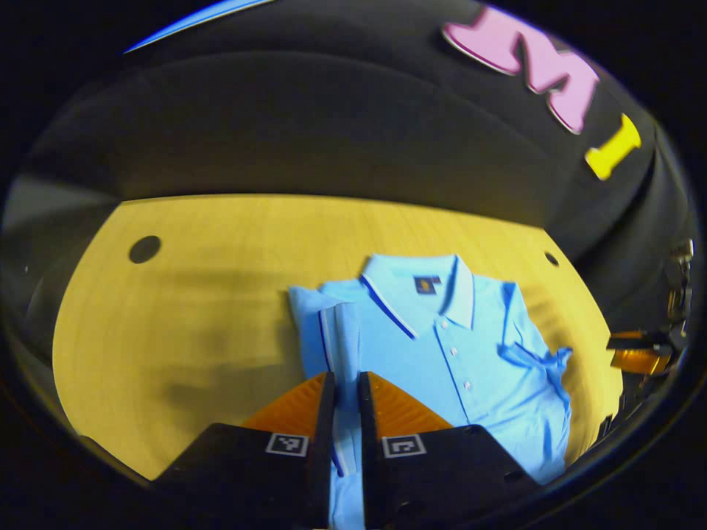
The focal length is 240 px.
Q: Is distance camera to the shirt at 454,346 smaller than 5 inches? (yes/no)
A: no
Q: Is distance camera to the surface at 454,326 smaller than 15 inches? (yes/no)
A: yes
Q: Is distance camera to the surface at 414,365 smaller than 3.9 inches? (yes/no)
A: no
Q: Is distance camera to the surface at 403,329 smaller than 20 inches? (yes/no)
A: yes
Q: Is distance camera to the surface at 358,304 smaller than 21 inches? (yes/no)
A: yes
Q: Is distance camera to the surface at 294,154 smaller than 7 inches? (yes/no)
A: no
